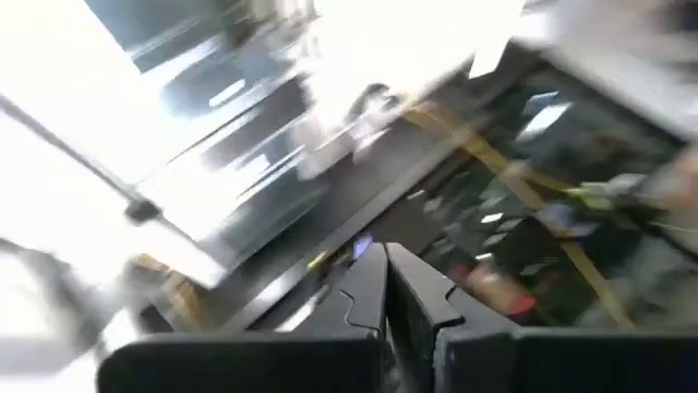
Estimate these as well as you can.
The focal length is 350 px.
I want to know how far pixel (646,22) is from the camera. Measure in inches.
Depth: 89.6 in.
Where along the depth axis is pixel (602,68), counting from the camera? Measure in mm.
Around 2750 mm.
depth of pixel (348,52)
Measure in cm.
Approximately 228.0 cm.
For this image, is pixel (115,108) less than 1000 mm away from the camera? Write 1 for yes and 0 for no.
0
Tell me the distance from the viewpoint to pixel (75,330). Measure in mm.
It's 1811 mm away.
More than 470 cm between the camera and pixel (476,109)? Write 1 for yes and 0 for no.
0
